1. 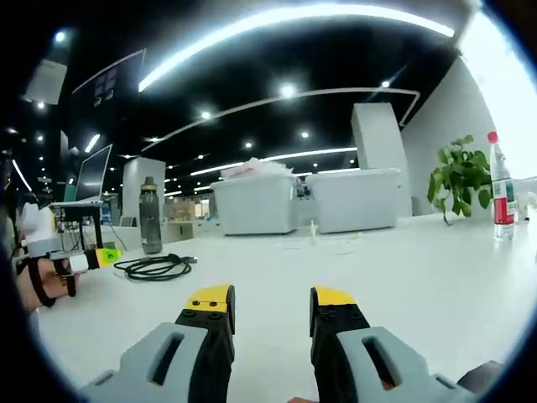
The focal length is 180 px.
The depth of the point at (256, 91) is 273.0 centimeters.
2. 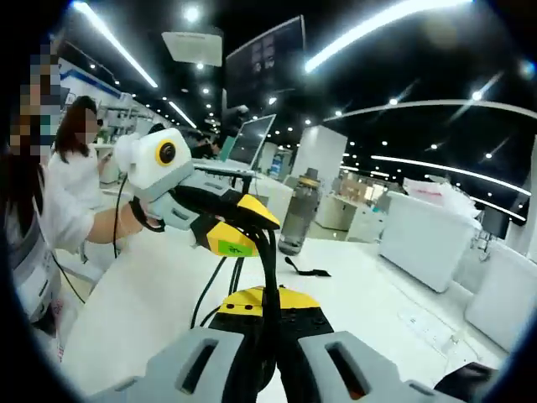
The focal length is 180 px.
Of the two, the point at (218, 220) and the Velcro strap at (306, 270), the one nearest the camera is the point at (218, 220).
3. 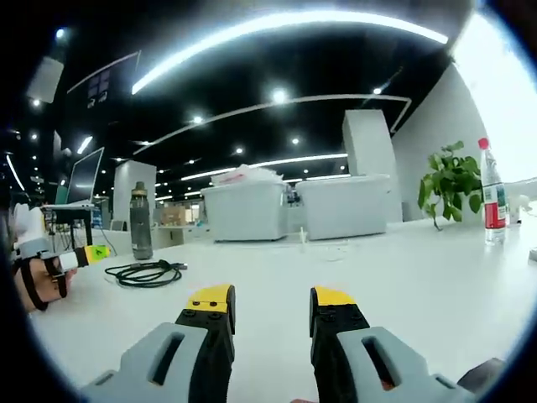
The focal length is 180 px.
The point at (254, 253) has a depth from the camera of 56.2 centimeters.
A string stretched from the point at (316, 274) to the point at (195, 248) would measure 58.0 centimeters.
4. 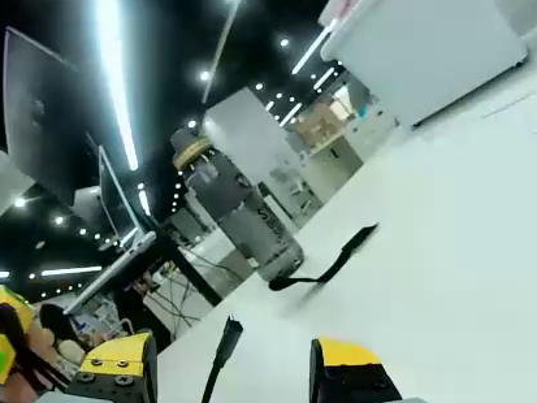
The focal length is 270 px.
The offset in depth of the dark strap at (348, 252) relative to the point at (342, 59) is -26.8 centimeters.
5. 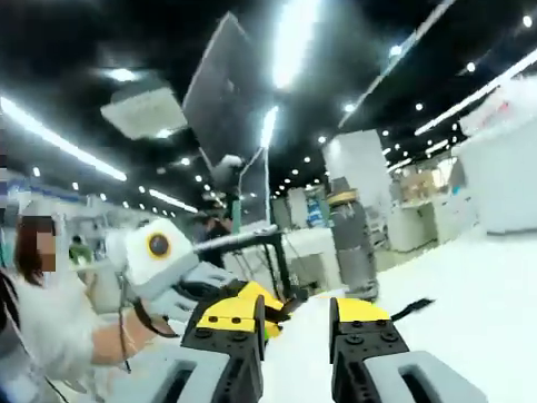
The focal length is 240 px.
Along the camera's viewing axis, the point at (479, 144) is 41.3 centimeters out.
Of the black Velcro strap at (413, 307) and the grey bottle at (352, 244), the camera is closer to the black Velcro strap.
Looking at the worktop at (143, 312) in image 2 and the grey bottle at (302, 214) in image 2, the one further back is the grey bottle.
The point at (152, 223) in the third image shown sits 351.0 centimeters from the camera.
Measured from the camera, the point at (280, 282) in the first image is 25.6 centimeters away.
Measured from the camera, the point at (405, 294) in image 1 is 14.6 centimeters away.
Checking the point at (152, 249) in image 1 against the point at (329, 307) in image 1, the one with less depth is the point at (329, 307) in image 1.
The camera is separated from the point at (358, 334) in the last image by 6.9 centimeters.
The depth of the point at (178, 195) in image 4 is 519.8 centimeters.
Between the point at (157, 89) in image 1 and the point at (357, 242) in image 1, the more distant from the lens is the point at (157, 89) in image 1.
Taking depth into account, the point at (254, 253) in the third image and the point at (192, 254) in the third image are 22.5 centimeters apart.
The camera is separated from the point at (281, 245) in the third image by 68.1 centimeters.
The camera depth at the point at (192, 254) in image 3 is 55.7 centimeters.
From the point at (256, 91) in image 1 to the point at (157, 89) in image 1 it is 183.3 centimeters.
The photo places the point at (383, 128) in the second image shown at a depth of 371.8 centimeters.
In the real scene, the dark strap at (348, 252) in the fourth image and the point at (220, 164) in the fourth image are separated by 19.6 centimeters, point to point.
